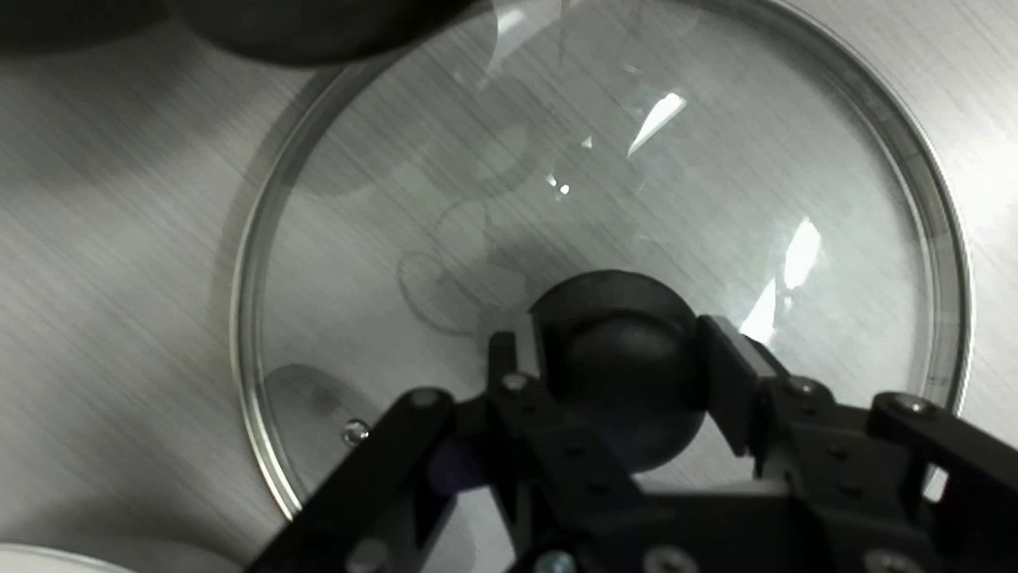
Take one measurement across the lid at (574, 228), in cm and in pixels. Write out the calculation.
True size ≈ 24.1 cm
Opposite edges: (238, 282), (938, 171)
Size in the image = √((938 - 238)² + (282 - 171)²) = 709 px
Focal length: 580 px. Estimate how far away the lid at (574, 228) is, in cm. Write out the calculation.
Depth = focal length · true size / size in the image = 580 · 24.1 / 709 = 19.7 cm
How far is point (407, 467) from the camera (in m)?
0.10
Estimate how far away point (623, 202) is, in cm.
19.9
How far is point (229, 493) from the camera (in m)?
0.21
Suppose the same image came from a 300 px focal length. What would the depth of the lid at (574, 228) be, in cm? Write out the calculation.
Depth = focal length · true size / size in the image = 300 · 24.1 / 709 = 10.2 cm
